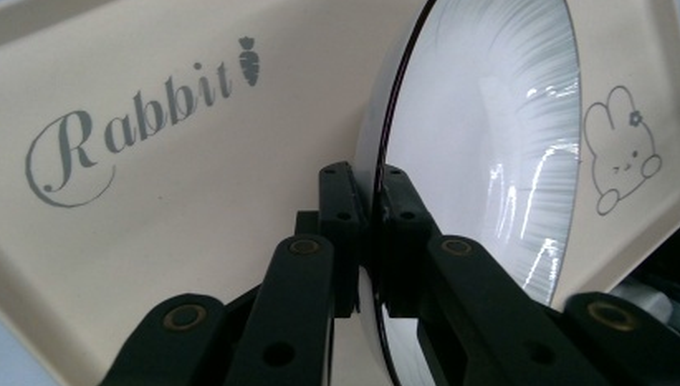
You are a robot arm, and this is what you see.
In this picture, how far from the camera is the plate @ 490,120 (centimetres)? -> 18.3 cm, roughly.
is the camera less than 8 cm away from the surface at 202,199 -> no
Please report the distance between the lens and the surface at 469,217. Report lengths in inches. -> About 7.5 in from the camera.
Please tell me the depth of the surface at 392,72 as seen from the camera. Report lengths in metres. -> Close to 0.096 m.
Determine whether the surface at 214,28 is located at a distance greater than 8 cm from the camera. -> yes
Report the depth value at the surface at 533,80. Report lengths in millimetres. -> 181 mm or so.
